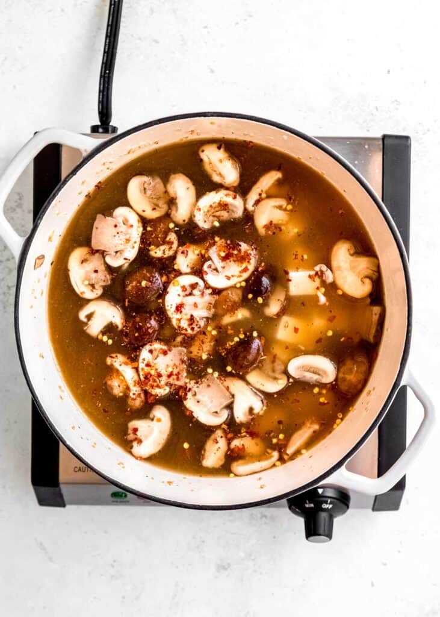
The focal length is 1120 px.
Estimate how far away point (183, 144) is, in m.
0.828
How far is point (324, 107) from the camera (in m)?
0.907
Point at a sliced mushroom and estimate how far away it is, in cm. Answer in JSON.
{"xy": [188, 303], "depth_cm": 83.3}
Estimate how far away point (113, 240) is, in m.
0.829
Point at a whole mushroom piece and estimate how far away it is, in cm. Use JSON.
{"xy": [353, 270], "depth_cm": 82.0}
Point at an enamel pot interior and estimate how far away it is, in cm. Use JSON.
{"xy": [89, 434], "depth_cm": 83.8}
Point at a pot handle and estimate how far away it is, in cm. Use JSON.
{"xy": [403, 460], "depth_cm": 77.3}
